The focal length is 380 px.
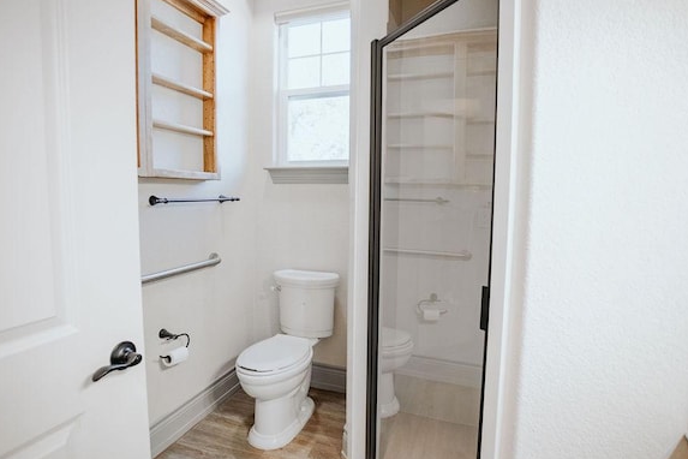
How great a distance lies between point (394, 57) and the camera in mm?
1589

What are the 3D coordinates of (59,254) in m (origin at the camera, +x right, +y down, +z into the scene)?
(-0.58, 0.05, 0.77)

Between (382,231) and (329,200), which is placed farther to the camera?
(329,200)

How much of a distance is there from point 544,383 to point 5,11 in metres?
1.34

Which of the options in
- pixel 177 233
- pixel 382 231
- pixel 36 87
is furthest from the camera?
pixel 177 233

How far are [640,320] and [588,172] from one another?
0.35 metres

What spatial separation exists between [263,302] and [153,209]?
3.65 feet

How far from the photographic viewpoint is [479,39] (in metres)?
1.19

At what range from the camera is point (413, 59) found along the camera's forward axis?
4.97 ft

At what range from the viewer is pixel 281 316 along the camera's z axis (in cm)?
249

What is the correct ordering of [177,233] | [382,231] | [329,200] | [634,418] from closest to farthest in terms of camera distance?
[634,418]
[382,231]
[177,233]
[329,200]

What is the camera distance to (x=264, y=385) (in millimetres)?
1916

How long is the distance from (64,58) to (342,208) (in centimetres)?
184

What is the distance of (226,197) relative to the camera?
7.81ft

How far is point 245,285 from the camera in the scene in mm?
2627

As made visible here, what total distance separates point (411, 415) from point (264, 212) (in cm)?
163

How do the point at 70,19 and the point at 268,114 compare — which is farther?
the point at 268,114

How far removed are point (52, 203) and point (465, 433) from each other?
1.36m

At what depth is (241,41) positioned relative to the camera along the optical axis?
248cm

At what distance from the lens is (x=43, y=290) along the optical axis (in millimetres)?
747

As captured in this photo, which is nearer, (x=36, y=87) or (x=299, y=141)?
(x=36, y=87)

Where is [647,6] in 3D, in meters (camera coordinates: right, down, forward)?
(0.64, -0.47, 0.80)

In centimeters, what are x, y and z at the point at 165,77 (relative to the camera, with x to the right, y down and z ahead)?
(-89, -75, 187)
